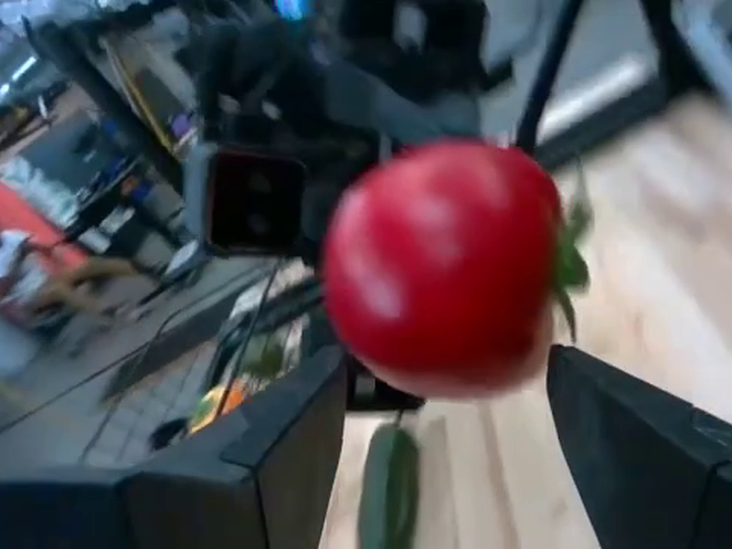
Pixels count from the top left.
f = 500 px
Measured from the camera, the tomato at x=446, y=267 is eleven centimetres away.
The point at x=80, y=386 lies at roughly four hundred fifteen centimetres from the camera.
The depth of the point at x=708, y=224 is thirty-nine centimetres.
The point at x=507, y=468 lies at roughly thirty-six centimetres from the camera.
The Euclidean distance from the point at x=214, y=385 to the tomato at x=446, y=267 measures sixty-nine centimetres.
In camera coordinates, the point at x=214, y=385 has a depth of seventy-four centimetres.
Of the two, the point at x=266, y=130 and the point at x=153, y=227, the one nearest the camera is the point at x=266, y=130.
The estimated depth of the point at x=128, y=252 from the camera is four hundred fifty centimetres.
